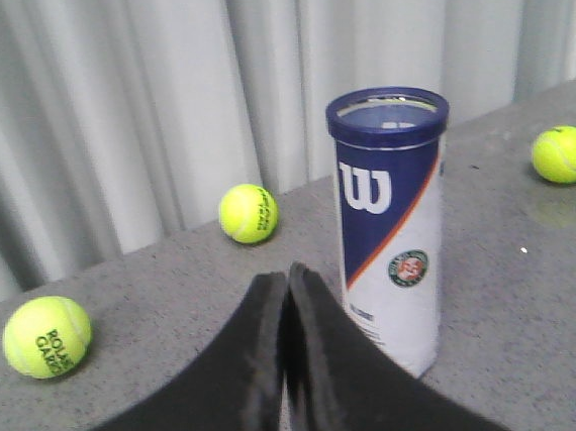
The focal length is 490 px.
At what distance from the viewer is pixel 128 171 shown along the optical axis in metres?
0.551

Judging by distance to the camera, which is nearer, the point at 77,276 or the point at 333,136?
the point at 333,136

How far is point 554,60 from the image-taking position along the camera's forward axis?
84.8 cm

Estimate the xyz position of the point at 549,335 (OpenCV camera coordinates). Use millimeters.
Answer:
(216, 99, 420)

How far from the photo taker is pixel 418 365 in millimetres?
389

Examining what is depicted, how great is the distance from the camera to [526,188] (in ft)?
2.000

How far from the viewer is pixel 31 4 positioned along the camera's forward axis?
46.4 cm

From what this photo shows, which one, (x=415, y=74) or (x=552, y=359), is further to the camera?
(x=415, y=74)

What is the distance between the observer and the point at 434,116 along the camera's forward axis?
289 millimetres

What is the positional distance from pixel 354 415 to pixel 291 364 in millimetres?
43

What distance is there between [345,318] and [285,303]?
0.057 feet

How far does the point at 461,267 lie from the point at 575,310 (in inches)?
4.04

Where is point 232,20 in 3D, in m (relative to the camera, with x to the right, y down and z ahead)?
(-0.062, -0.219, 0.549)

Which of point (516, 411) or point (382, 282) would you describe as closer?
point (382, 282)

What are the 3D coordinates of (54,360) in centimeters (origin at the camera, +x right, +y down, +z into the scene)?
(-19.2, 11.9, 41.7)

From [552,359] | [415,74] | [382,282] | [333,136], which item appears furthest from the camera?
[415,74]

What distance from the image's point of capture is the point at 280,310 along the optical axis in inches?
3.97

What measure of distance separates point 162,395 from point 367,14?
63.7 centimetres

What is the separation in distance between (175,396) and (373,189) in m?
0.248

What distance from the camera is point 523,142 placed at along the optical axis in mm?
706

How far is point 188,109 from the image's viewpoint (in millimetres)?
559

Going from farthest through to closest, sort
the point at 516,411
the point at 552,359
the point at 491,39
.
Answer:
the point at 491,39, the point at 552,359, the point at 516,411

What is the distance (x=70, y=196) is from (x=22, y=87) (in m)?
0.128
